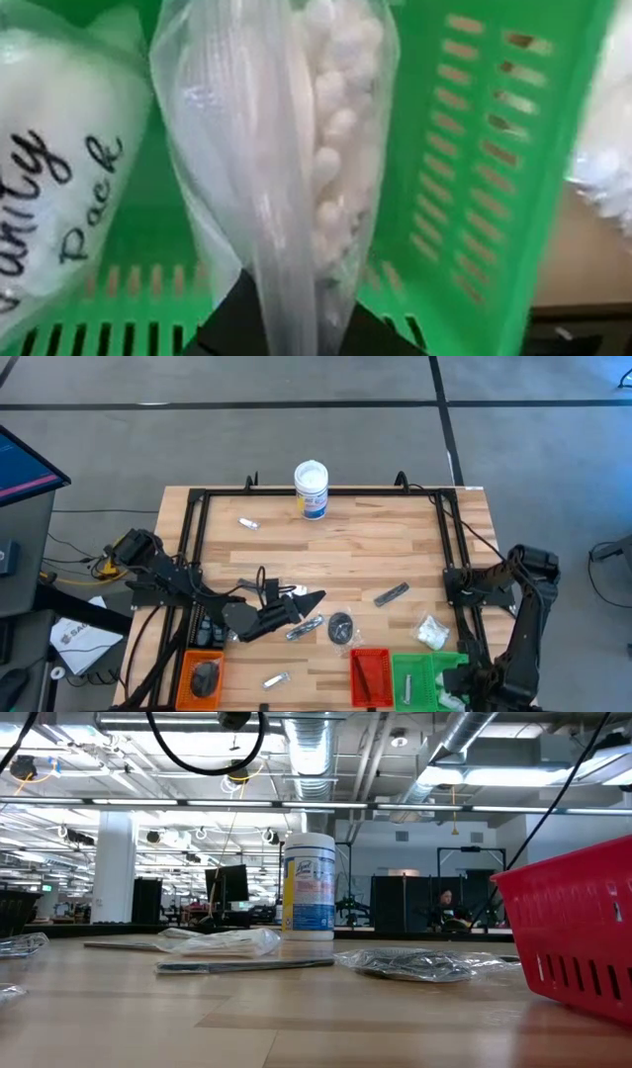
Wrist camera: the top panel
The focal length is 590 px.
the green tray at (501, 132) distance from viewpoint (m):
0.158
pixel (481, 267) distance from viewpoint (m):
0.168
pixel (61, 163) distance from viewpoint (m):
0.127
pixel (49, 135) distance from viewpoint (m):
0.124
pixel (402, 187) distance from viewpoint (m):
0.200
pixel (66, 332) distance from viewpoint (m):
0.157
